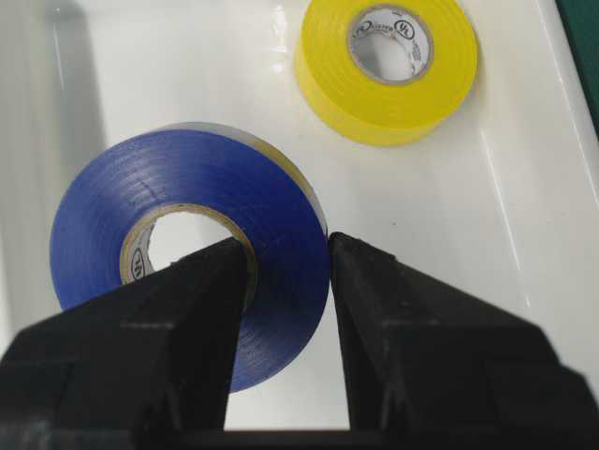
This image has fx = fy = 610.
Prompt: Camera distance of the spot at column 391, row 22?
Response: Around 0.254 m.

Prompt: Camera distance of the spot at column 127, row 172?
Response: Around 0.133 m.

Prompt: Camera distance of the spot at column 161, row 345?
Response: Around 0.087 m.

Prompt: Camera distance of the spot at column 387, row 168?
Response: Around 0.257 m.

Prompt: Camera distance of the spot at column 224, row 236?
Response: Around 0.243 m.

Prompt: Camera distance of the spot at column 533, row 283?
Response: Around 0.248 m.

